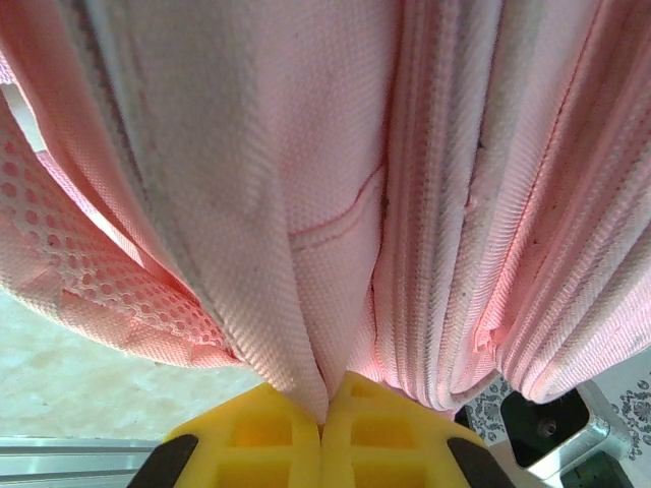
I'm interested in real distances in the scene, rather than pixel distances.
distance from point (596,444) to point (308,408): 16 cm
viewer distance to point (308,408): 7 cm
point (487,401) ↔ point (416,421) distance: 76 cm
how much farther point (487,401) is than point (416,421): 66 cm
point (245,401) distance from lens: 8 cm
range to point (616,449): 16 cm
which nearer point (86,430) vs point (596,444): Point (596,444)
